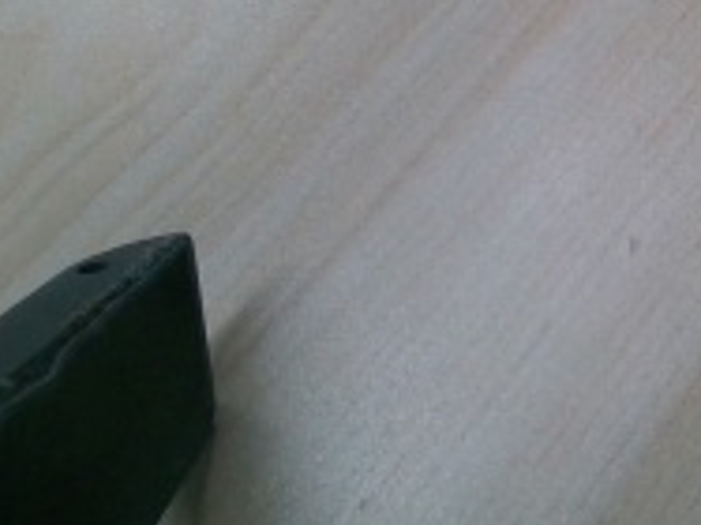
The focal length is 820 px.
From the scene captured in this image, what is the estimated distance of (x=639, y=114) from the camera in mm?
109

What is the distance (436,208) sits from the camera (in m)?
0.109

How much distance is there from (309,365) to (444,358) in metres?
0.017

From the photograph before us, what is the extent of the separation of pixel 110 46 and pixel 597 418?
8.9 centimetres

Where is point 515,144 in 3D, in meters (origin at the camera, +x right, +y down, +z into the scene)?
(0.023, -0.016, 0.111)

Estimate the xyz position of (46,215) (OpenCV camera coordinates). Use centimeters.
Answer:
(-4.0, -0.7, 11.9)

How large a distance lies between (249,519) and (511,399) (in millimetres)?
33

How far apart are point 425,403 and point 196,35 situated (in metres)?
0.066

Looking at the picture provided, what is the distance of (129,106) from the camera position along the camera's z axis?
0.124 m

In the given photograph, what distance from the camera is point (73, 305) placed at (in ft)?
0.254

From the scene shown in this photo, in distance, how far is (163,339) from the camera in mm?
83

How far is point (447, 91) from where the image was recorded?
11.6cm

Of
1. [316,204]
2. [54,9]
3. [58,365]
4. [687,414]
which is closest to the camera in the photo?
[58,365]

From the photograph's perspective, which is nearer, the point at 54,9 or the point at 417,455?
the point at 417,455

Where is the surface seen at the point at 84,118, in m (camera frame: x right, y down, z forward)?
(-0.037, -0.021, 0.125)

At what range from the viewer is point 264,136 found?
11.8 centimetres

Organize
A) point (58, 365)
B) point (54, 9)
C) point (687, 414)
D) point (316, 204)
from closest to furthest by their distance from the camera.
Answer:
point (58, 365) → point (687, 414) → point (316, 204) → point (54, 9)

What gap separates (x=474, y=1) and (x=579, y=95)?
2.3 centimetres

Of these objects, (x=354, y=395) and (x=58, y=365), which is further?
(x=354, y=395)

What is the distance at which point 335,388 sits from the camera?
0.103m

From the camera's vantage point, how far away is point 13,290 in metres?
0.116

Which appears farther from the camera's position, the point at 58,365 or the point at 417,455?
the point at 417,455
